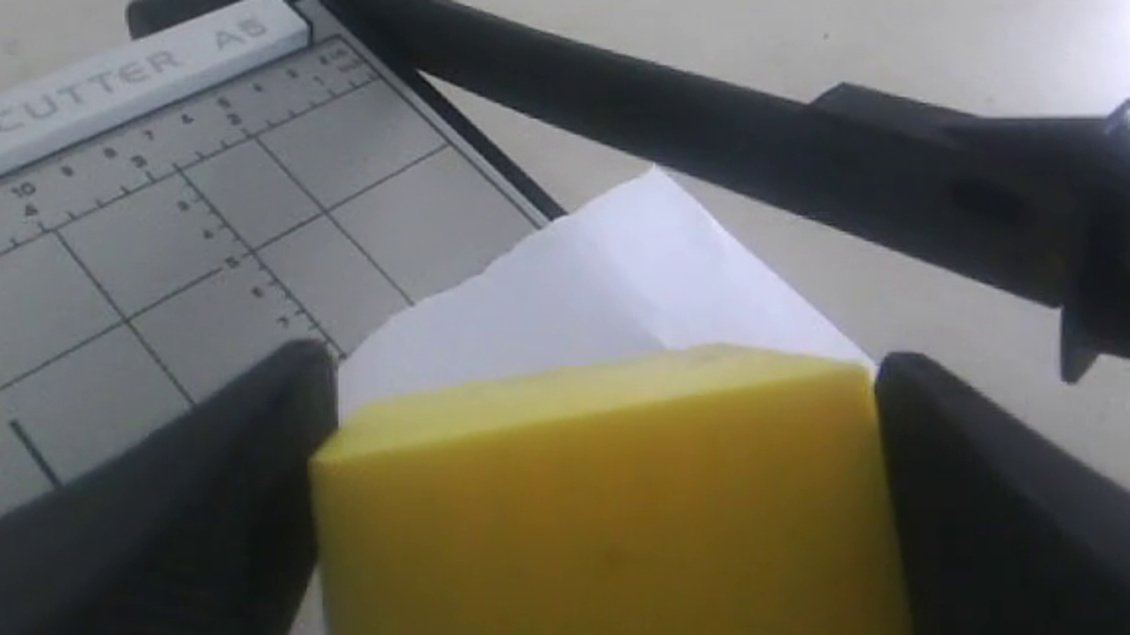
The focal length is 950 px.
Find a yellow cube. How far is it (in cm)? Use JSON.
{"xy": [656, 535], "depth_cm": 9.6}
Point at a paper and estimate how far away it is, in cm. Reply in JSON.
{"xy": [638, 273], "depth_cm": 24.6}
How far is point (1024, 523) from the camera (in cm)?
8.4
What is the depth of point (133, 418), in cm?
19.8
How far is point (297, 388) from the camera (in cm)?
10.3
